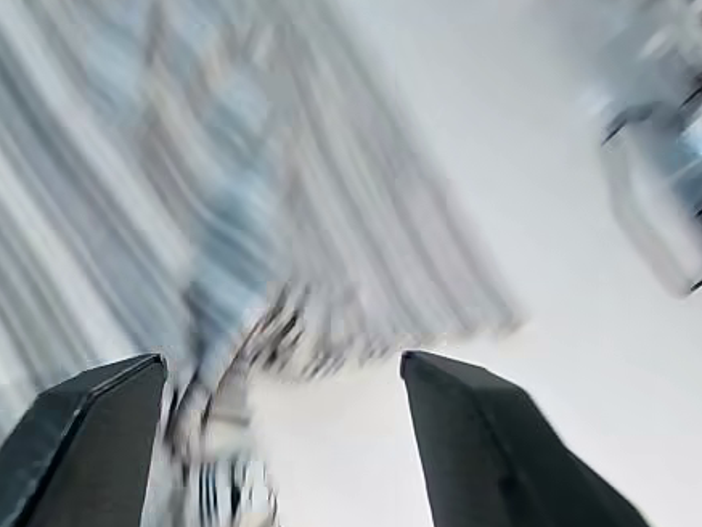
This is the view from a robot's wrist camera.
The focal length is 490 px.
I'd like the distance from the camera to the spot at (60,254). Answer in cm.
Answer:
Approximately 18.5 cm.
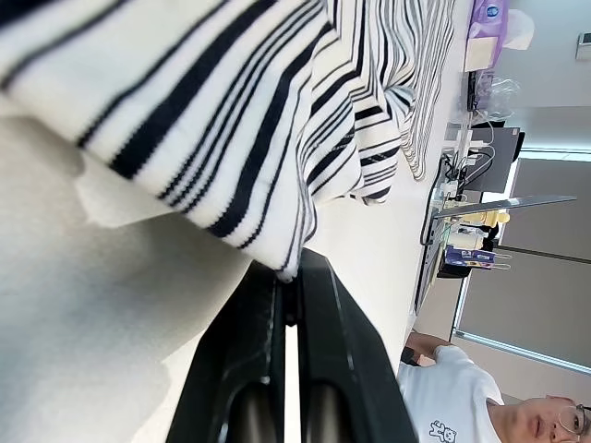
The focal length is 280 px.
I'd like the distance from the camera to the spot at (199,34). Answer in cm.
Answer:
Approximately 6.1 cm.
